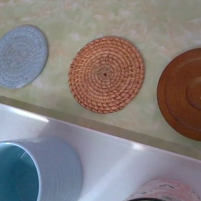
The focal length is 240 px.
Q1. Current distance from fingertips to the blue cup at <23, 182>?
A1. It measures 0.267 metres.

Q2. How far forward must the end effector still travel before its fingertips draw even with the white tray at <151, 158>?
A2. Roughly 0.151 metres ahead of the tips.

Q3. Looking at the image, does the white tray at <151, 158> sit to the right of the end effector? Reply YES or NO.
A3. YES

